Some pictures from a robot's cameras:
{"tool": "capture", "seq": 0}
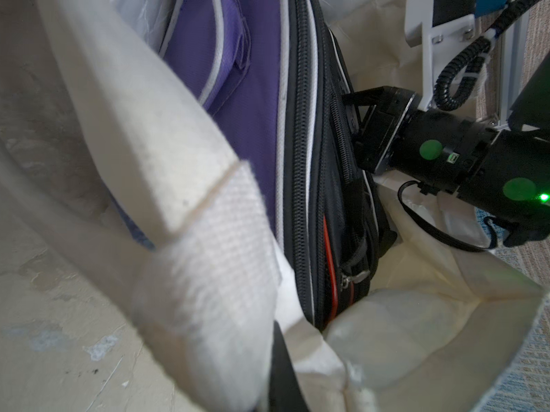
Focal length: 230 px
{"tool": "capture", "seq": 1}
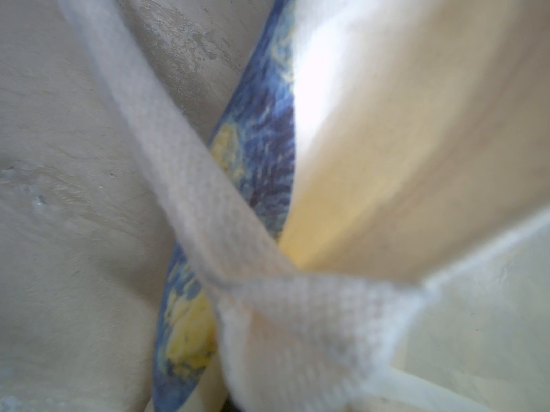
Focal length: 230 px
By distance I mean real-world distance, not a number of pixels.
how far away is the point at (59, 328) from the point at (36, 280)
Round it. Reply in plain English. That's roughly 1 in.
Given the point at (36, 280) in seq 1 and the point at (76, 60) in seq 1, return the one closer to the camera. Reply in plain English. The point at (36, 280) in seq 1, I think.
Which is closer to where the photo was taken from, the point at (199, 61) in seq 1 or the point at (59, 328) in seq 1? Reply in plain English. Looks like the point at (59, 328) in seq 1.
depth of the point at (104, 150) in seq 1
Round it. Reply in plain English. Close to 5 in.
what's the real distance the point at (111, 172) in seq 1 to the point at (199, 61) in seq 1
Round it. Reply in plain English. Roughly 5 in in a straight line.
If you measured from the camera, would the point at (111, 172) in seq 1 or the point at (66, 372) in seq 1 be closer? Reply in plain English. That's the point at (66, 372) in seq 1.
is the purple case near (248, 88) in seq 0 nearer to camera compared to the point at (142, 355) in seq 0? yes
